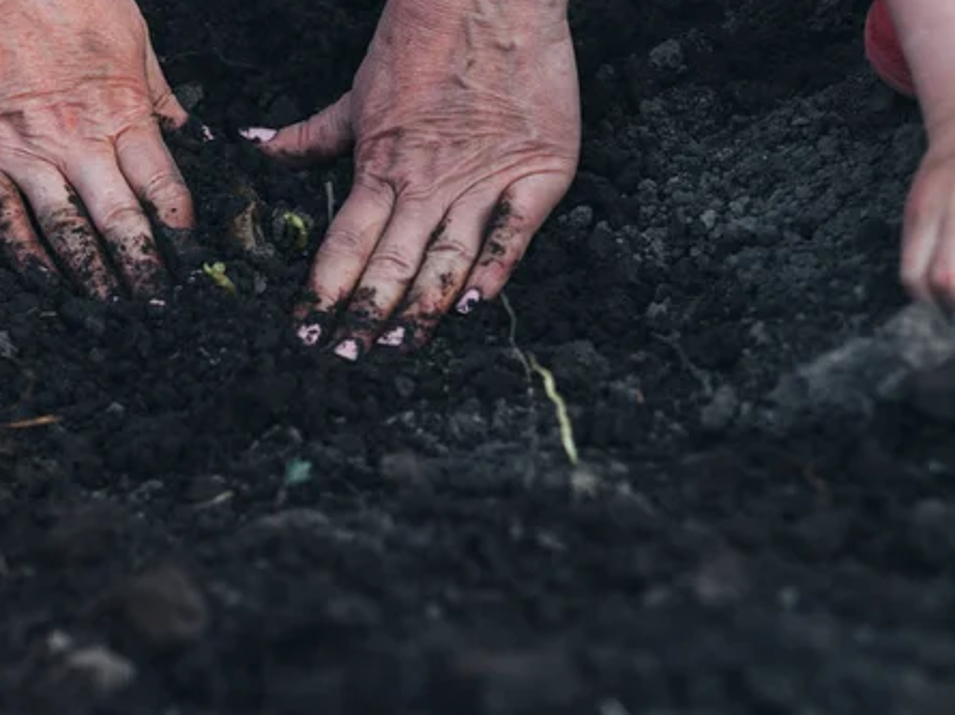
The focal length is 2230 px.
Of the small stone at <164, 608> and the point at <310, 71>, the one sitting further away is the point at <310, 71>.
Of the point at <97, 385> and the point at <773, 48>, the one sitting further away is the point at <773, 48>.
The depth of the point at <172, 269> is 1124 millimeters.
